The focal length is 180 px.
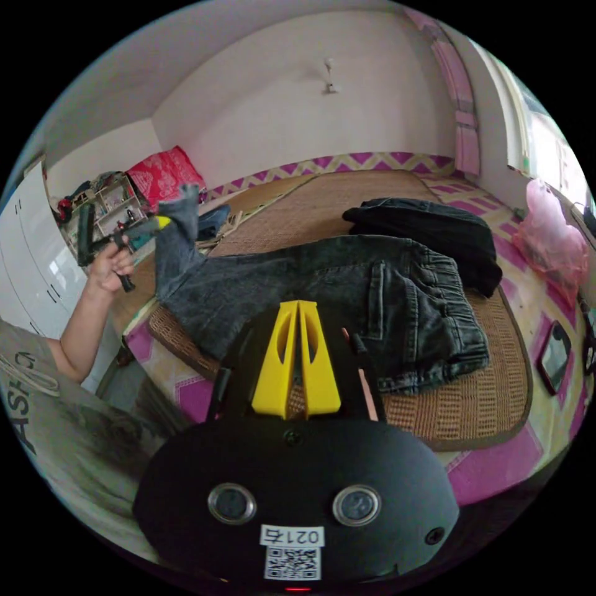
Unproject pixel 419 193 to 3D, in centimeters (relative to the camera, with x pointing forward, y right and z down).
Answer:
(79.4, 72.5, -66.3)

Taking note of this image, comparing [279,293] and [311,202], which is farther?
[311,202]

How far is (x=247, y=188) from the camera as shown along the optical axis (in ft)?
7.415

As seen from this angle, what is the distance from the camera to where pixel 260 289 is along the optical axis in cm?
43.9

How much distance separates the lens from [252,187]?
6.842 feet

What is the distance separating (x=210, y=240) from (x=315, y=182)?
113.0 centimetres

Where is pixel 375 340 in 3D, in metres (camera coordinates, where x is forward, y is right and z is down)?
(0.249, 0.114, 0.056)

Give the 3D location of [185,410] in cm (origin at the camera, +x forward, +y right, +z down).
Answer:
(27.3, -23.1, 21.5)

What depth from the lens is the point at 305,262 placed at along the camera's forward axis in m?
0.438

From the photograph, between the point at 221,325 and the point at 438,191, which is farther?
the point at 438,191

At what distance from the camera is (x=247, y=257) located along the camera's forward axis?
0.571 metres

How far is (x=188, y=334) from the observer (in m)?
0.381

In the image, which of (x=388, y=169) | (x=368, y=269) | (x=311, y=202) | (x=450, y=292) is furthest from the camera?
(x=388, y=169)

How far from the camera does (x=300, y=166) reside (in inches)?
72.30

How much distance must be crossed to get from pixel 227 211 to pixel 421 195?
1133mm

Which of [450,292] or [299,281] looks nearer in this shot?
[450,292]

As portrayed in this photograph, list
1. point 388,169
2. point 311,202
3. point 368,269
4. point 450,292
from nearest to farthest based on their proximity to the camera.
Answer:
point 450,292 < point 368,269 < point 311,202 < point 388,169

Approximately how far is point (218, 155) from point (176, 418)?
321.6 centimetres

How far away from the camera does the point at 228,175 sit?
222.6cm

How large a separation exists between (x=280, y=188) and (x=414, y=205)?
4.596ft

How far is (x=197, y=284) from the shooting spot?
0.542 m

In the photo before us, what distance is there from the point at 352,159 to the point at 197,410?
7.819 feet

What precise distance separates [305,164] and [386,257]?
7.136ft
